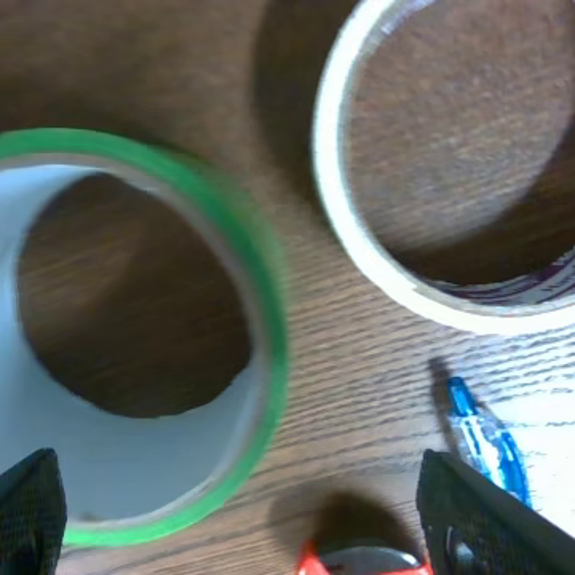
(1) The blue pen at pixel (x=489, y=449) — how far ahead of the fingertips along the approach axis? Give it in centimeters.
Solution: 4.1
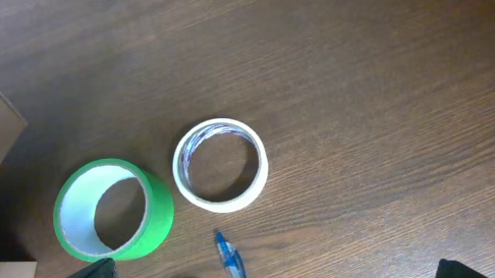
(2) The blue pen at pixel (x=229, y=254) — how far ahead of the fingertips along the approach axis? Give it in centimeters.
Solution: 17.0
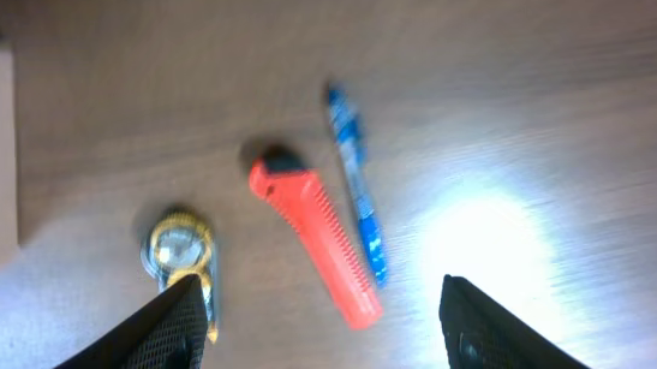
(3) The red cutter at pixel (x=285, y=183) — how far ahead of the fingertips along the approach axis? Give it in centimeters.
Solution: 14.1
